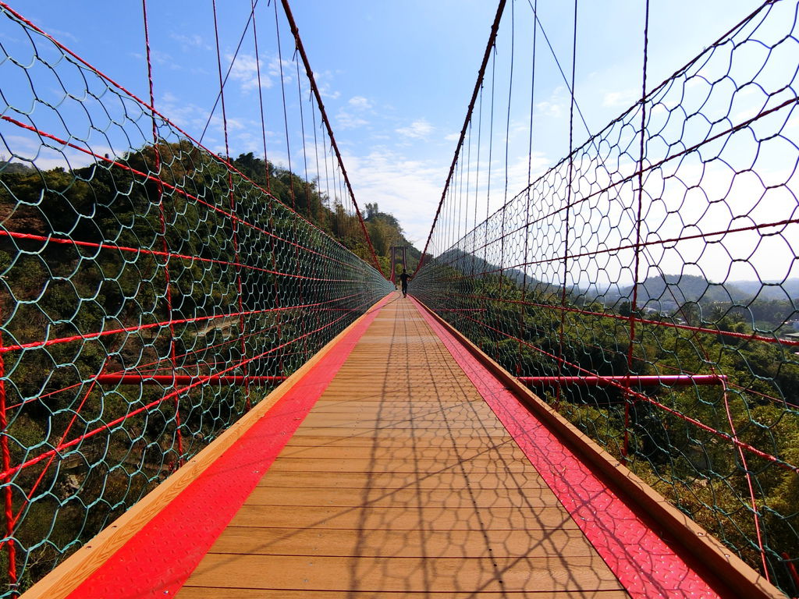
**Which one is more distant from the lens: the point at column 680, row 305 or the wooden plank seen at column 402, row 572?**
point at column 680, row 305

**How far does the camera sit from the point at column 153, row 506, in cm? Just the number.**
206.0

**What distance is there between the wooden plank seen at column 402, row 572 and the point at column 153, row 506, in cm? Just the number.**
103.3

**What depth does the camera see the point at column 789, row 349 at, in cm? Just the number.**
168.5

